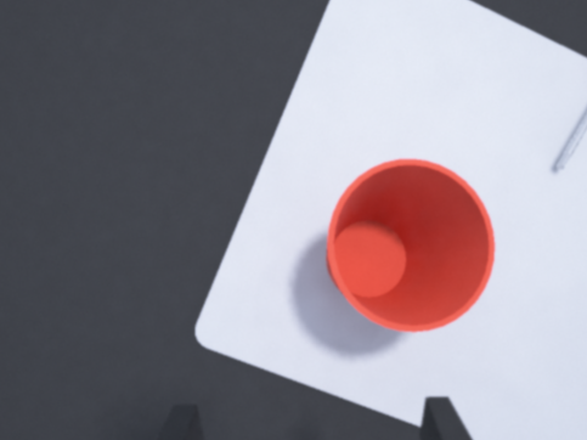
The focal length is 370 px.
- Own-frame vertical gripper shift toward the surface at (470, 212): Up
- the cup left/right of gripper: Right
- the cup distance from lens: 0.245 metres
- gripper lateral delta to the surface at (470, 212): Right 0.081 metres
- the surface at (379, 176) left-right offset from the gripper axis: Right 0.036 metres
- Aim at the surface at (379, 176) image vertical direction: Up
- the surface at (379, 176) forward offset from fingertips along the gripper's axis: 0.108 metres
